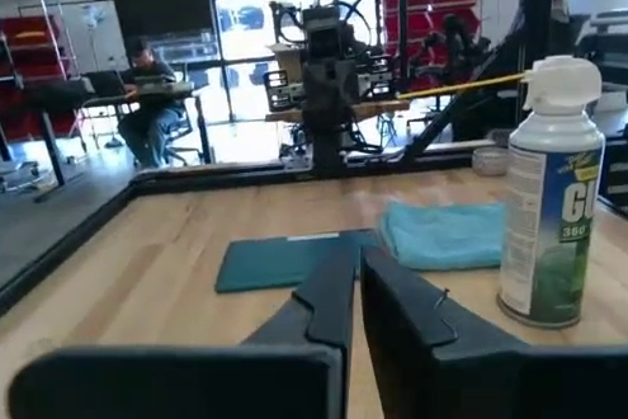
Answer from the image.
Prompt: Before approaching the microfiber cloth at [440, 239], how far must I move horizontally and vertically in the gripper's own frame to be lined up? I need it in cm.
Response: 12.9 cm to the right, 15.9 cm down

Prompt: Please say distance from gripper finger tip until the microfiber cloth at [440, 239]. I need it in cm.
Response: approx 39.6 cm

